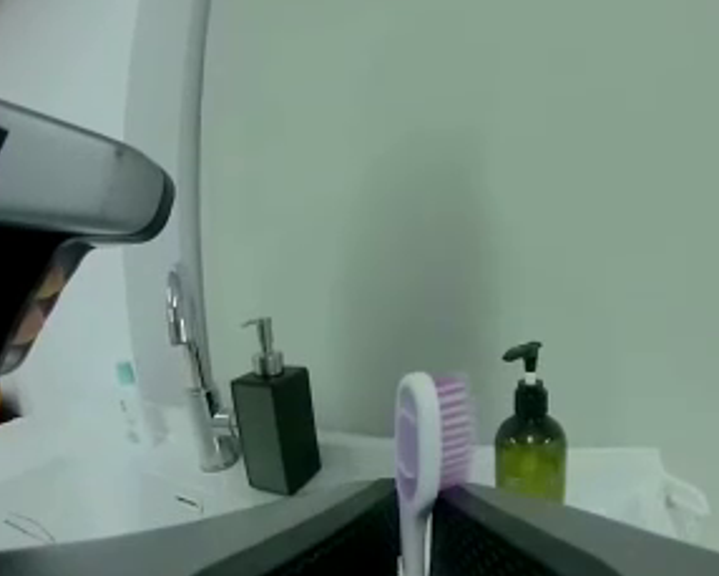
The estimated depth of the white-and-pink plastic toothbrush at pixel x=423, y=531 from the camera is 9.4 cm.
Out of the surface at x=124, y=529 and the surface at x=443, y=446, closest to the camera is the surface at x=443, y=446.
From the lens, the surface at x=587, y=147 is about 45.4 cm away.
